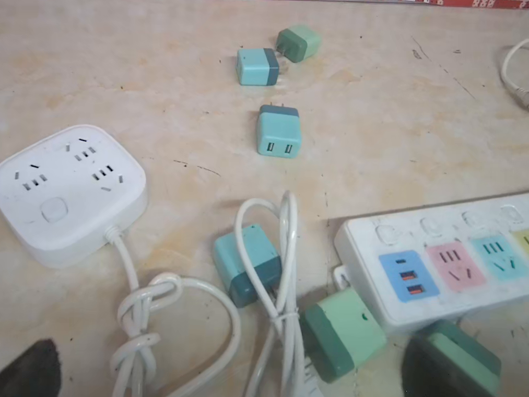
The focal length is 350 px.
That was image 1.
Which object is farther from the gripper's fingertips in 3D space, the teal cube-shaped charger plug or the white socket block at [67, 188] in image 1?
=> The teal cube-shaped charger plug
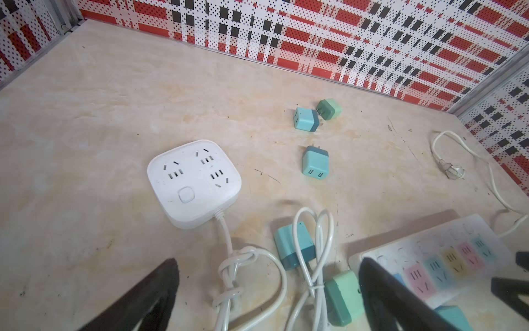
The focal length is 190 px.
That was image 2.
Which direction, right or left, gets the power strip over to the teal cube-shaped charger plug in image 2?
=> Left
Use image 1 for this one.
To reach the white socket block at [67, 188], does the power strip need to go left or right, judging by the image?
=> Left
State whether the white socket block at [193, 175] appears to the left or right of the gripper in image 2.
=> Left
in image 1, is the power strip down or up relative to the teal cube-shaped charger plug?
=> Down
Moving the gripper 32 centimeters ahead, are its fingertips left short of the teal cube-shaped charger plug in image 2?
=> Nope
